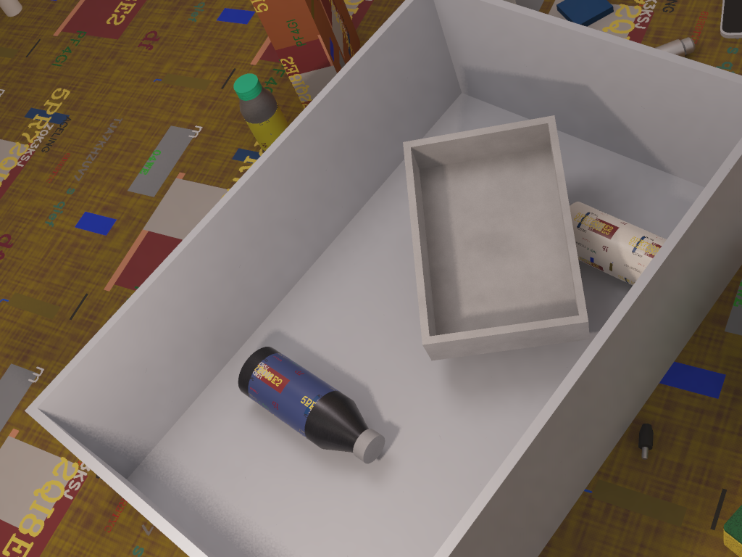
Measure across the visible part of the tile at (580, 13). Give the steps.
Actual size ≈ 5.9 cm
Edges: (560, 13), (610, 13)
Apparent size = 610 - 560 = 50 px
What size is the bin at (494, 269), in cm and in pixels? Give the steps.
Actual size ≈ 21.9 cm
Edges: (472, 130), (508, 350)
Apparent size = √((508 - 472)² + (350 - 130)²) = 223 px
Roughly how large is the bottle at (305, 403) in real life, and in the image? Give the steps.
Actual size ≈ 16.6 cm
Edges: (244, 362), (380, 453)
Apparent size = √((380 - 244)² + (453 - 362)²) = 164 px
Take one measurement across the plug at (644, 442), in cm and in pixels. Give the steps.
Actual size ≈ 3.1 cm
Edges: (644, 459), (646, 424)
Apparent size = √((646 - 644)² + (459 - 424)²) = 35 px
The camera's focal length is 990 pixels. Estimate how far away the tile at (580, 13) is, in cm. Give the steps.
Distance = focal length · actual size / apparent size = 990 · 5.9 / 50 = 116.8 cm
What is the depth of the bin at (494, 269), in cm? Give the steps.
Distance = focal length · actual size / apparent size = 990 · 21.9 / 223 = 97.2 cm
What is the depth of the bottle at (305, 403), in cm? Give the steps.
Distance = focal length · actual size / apparent size = 990 · 16.6 / 164 = 100.2 cm
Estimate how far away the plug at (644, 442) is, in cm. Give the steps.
Distance = focal length · actual size / apparent size = 990 · 3.1 / 35 = 87.7 cm
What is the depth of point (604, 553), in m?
0.836
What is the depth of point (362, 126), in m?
1.062
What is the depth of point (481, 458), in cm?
91.3
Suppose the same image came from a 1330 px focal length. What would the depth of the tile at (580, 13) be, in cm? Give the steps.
Distance = focal length · actual size / apparent size = 1330 · 5.9 / 50 = 156.9 cm
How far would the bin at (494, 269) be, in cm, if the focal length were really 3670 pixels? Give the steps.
Distance = focal length · actual size / apparent size = 3670 · 21.9 / 223 = 360.4 cm
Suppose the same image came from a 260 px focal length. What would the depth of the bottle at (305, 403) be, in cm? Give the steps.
Distance = focal length · actual size / apparent size = 260 · 16.6 / 164 = 26.3 cm
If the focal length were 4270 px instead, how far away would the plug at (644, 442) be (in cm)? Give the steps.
Distance = focal length · actual size / apparent size = 4270 · 3.1 / 35 = 378.2 cm
